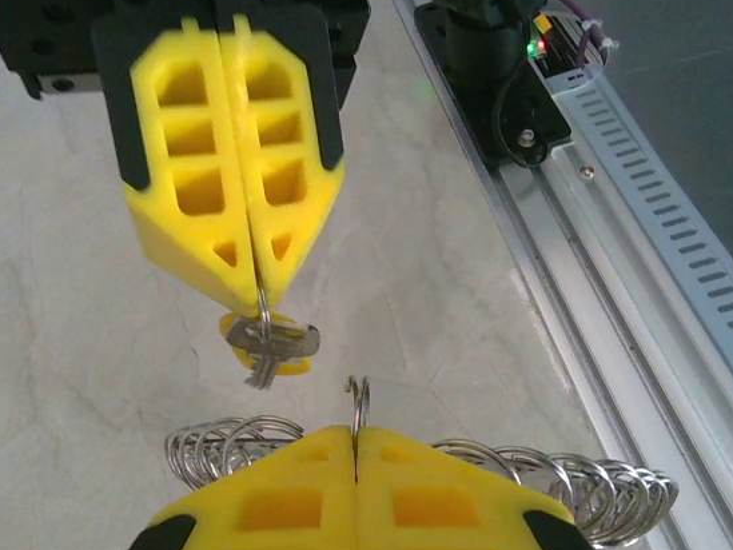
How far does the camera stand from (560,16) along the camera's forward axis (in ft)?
1.519

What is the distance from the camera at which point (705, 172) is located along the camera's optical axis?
0.376 meters

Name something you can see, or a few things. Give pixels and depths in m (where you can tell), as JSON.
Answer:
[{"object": "yellow-headed key", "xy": [269, 342], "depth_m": 0.127}, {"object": "coils", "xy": [234, 442]}]

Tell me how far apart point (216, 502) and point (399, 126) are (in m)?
0.405

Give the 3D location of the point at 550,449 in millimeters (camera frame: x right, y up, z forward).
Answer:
(108, -102, 311)

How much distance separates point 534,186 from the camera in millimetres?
394

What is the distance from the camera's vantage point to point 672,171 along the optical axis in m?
0.381

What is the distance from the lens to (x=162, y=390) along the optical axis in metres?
0.363

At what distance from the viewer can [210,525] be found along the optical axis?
62 millimetres

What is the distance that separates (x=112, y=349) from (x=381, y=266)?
208 millimetres

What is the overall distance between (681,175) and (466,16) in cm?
19.2

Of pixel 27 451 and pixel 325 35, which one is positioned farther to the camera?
pixel 27 451

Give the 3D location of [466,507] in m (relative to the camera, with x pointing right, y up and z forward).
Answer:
(0.013, -0.031, 0.070)

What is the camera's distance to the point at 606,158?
1.292 feet

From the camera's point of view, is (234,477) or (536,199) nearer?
(234,477)

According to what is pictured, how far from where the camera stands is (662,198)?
1.223 ft

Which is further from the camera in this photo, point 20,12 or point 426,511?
point 20,12

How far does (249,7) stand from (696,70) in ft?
1.413
